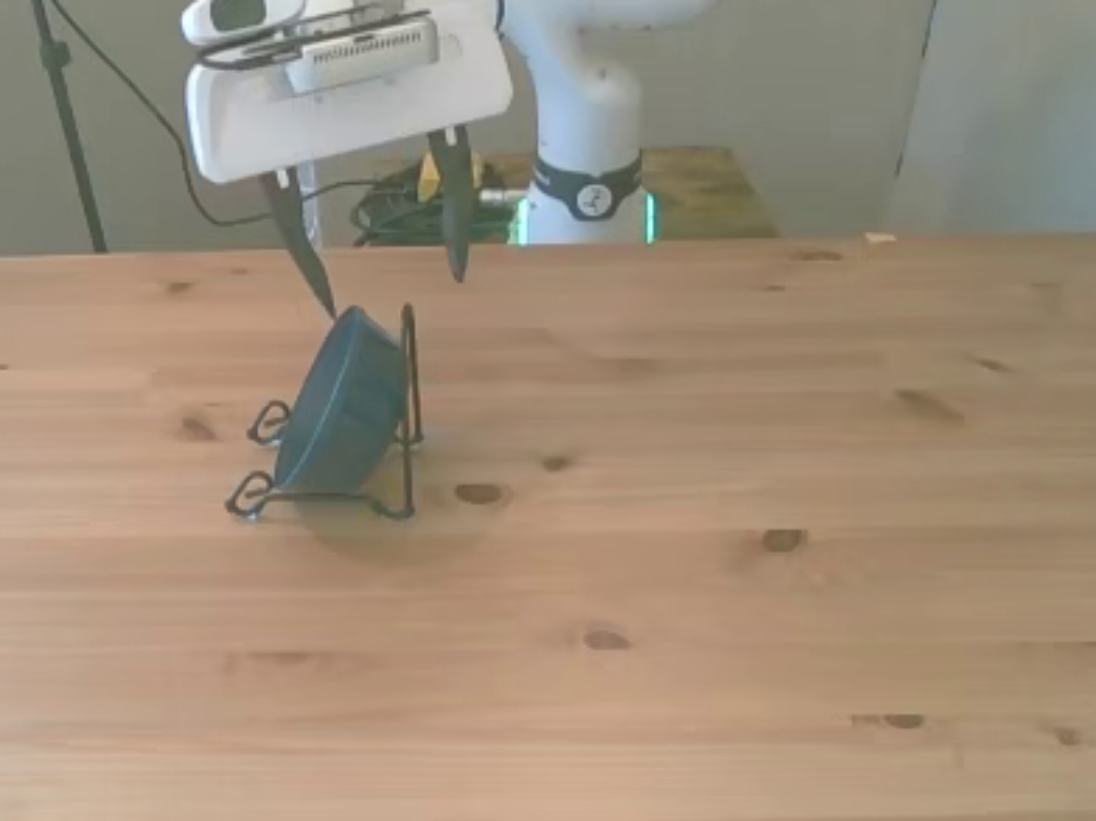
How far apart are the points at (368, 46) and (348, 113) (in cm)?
4.1
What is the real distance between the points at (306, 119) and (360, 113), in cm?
3.2
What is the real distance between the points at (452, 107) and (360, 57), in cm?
6.4
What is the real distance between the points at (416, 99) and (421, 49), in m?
0.030
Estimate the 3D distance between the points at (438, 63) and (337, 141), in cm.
7.8
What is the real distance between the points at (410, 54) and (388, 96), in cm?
2.9
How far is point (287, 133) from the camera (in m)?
0.647
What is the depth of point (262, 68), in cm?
63.4
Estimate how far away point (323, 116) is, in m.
0.651
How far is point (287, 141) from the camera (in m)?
0.647
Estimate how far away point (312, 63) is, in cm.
64.6
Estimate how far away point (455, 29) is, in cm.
66.4
